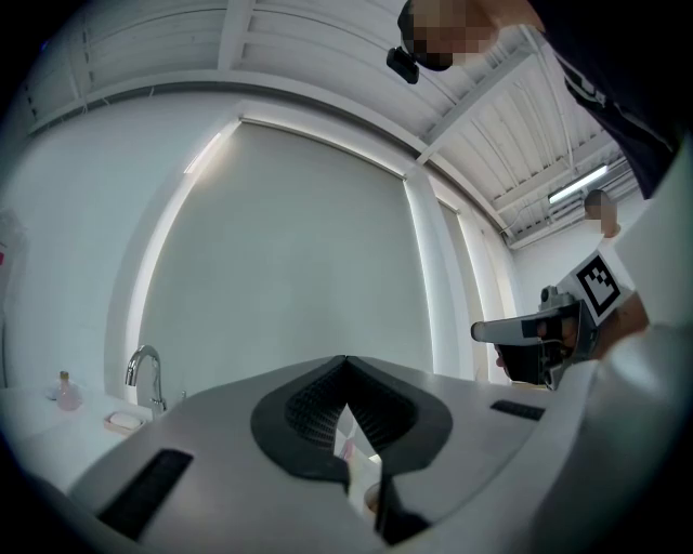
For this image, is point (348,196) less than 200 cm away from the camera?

Yes

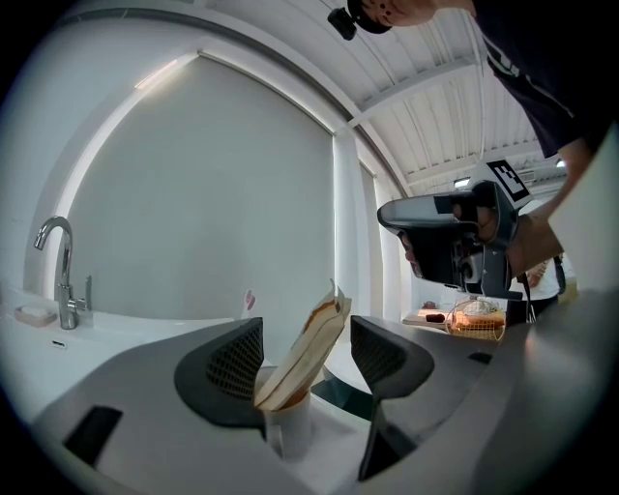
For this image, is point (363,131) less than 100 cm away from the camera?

No

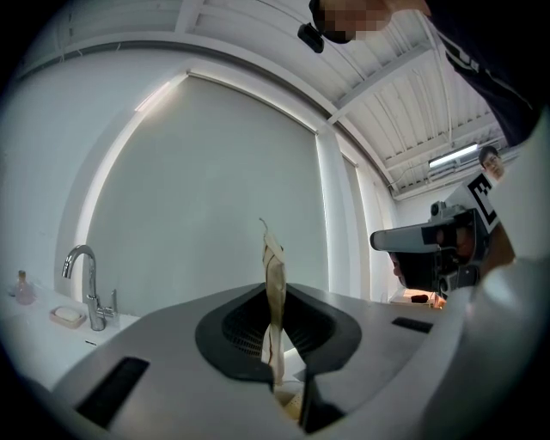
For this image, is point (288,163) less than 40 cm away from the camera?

No

